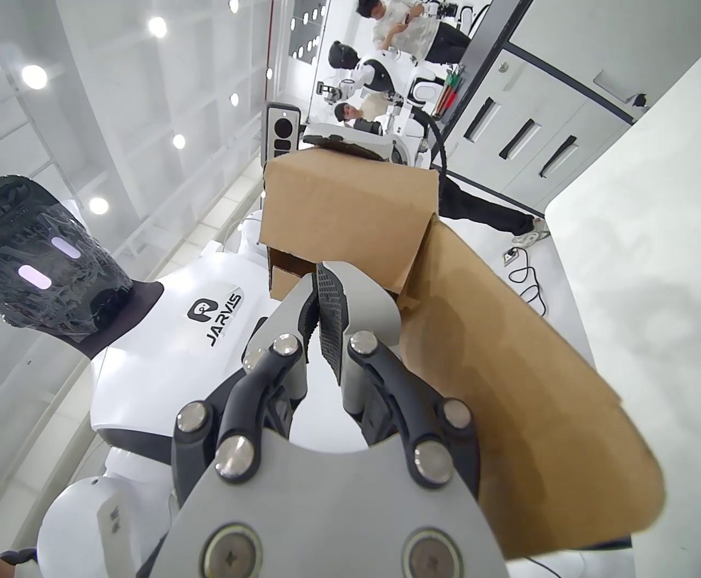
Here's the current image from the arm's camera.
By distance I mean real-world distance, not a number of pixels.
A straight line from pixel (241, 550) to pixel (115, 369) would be 14.5 in long.
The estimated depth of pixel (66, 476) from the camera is 121.8 in.
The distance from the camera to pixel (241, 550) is 1.8 in.
